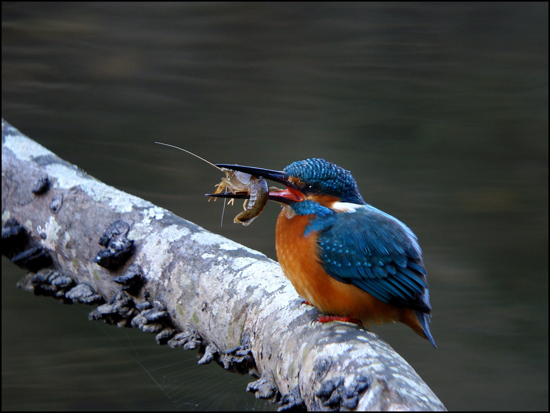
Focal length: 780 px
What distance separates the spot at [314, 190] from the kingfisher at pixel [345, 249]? As the crow flies, the spot at [314, 190] to the kingfisher at pixel [345, 249] is 3.9 centimeters.
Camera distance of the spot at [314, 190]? The camera is separated from the spot at [314, 190] by 41.8 centimeters.
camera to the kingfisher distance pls Measured from the camera, the kingfisher is 40.0 centimeters away.
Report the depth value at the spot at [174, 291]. The depth of the spot at [174, 291] is 41.9 centimeters.
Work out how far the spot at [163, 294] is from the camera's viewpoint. The z-distance from the camera to the spot at [163, 294] is 42.4 centimeters.
